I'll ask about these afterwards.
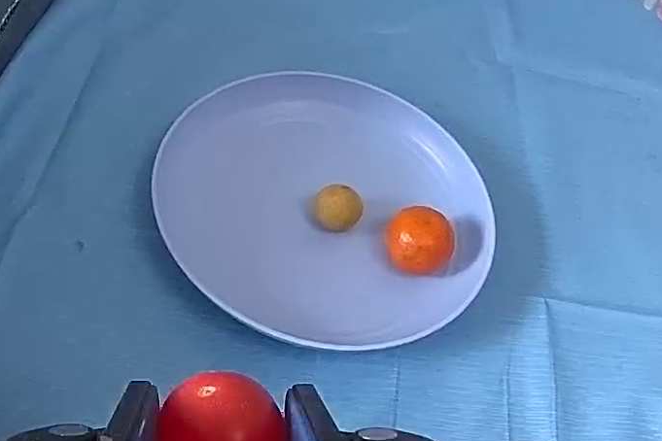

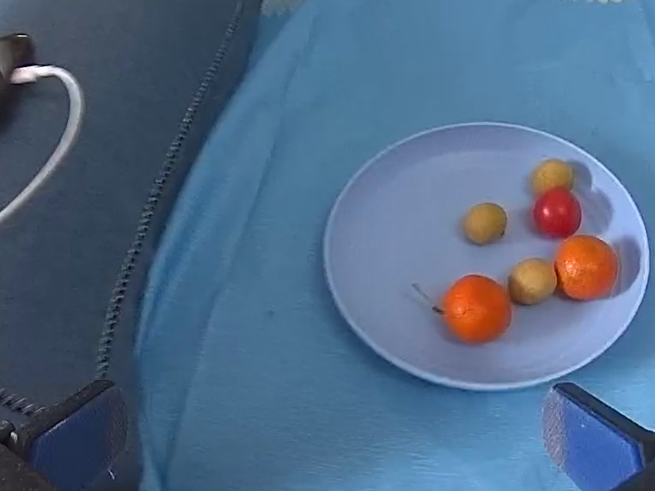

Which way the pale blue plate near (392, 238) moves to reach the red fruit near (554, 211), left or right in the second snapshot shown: right.
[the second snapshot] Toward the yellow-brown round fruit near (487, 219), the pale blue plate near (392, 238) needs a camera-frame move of 5.9 cm right, 1.2 cm up and 1.6 cm back.
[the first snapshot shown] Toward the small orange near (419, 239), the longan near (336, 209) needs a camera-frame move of 4.3 cm right, 1.7 cm down and 1.9 cm back.
